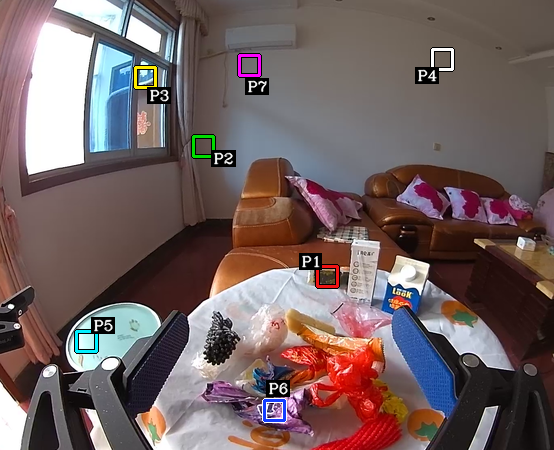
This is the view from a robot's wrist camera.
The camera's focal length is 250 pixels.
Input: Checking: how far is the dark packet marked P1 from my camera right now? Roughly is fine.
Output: 2ft
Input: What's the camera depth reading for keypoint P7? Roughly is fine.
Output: 8ft
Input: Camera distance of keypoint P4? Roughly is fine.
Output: 7ft
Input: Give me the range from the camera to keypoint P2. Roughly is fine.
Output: 9ft
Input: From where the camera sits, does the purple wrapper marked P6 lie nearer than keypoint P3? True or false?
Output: true
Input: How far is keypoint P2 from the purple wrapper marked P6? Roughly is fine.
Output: 10ft
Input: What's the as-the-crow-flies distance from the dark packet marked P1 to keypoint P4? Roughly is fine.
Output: 11ft
